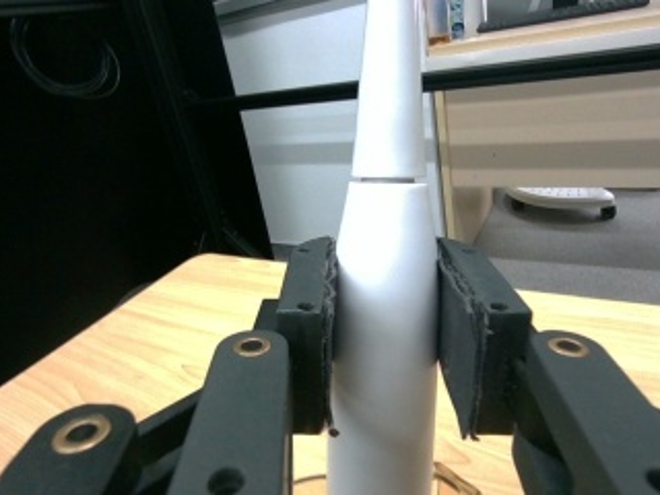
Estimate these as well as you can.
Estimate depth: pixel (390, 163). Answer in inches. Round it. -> 4 in.
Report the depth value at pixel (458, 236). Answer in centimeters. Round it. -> 146 cm.
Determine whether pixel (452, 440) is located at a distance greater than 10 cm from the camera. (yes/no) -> Yes.
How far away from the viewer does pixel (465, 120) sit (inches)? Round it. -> 50 in.
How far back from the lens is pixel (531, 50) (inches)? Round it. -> 39 in.
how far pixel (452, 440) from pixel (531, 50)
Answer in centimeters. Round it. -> 100 cm.
